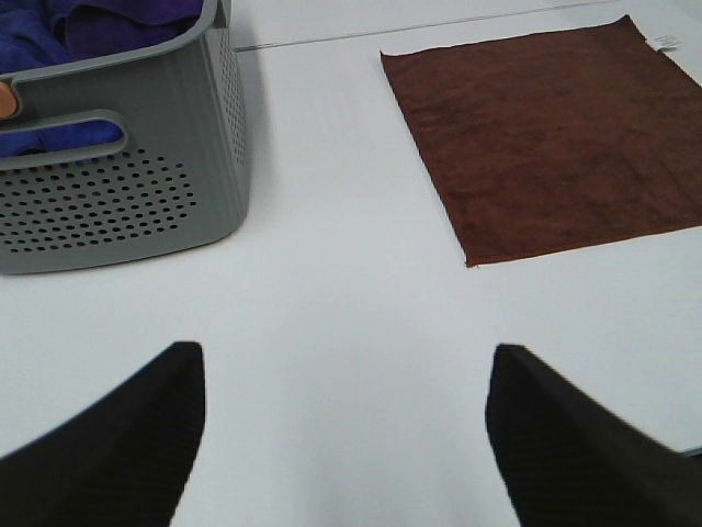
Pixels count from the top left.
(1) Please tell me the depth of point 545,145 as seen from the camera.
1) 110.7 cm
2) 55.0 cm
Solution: 2)
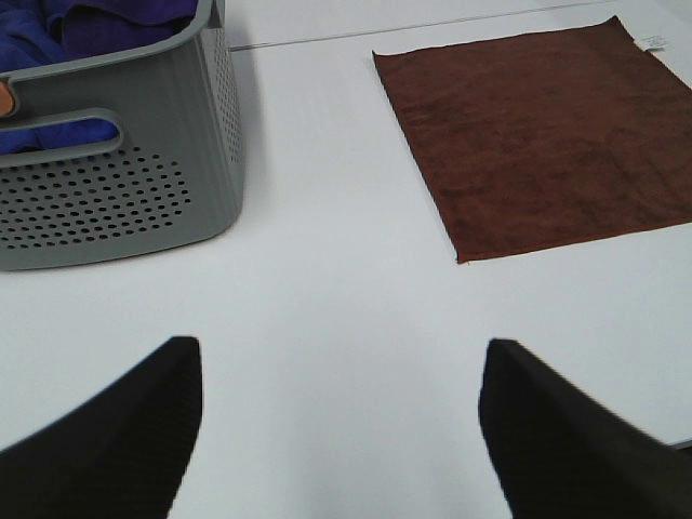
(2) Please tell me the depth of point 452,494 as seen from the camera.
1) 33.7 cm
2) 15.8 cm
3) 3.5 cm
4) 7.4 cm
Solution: 1)
